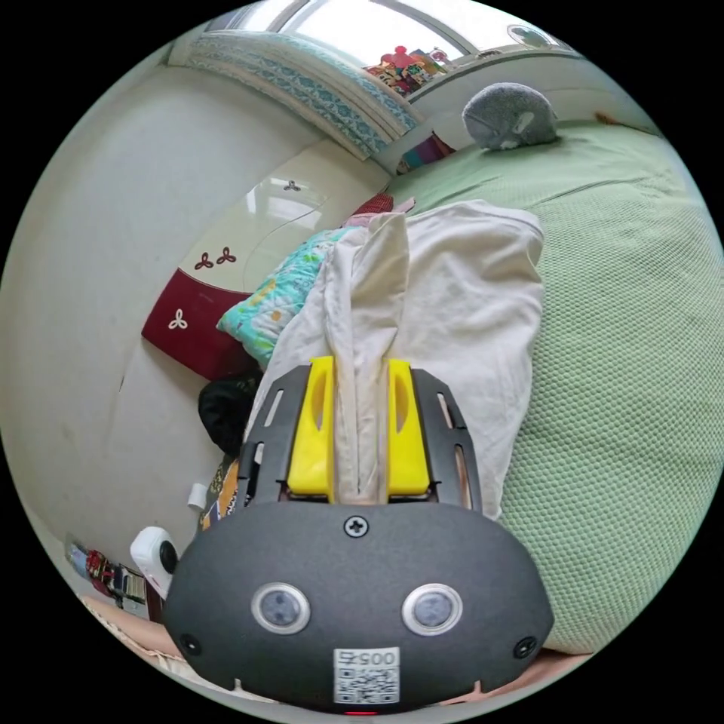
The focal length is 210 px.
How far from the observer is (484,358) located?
159 mm

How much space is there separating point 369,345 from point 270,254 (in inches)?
38.75

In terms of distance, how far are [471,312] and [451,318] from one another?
0.066 ft

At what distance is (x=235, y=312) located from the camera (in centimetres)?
60.3

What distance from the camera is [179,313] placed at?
707 mm

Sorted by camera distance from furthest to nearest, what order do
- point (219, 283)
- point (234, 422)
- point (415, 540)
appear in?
1. point (219, 283)
2. point (234, 422)
3. point (415, 540)

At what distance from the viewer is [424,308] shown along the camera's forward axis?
7.73 inches

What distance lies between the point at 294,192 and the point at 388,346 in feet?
4.232

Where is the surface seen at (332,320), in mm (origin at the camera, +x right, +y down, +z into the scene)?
(-29, -42, 195)

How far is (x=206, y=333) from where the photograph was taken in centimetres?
75.5

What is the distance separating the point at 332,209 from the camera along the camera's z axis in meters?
1.044

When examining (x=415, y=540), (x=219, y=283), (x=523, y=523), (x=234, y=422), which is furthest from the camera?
(x=219, y=283)

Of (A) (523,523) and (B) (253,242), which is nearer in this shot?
(A) (523,523)

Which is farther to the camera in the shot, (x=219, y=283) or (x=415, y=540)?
(x=219, y=283)

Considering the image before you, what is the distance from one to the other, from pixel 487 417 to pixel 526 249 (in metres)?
0.163

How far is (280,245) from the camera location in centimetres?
91.6

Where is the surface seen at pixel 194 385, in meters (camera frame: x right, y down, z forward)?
(-0.797, 0.098, 0.799)

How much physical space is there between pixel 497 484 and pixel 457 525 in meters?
0.122

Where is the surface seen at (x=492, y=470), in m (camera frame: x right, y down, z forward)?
(0.097, 0.079, 0.130)

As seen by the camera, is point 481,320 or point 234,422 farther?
point 234,422

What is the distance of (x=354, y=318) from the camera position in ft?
0.659

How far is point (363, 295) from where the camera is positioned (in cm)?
20.0

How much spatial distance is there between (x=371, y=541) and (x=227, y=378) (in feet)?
2.936
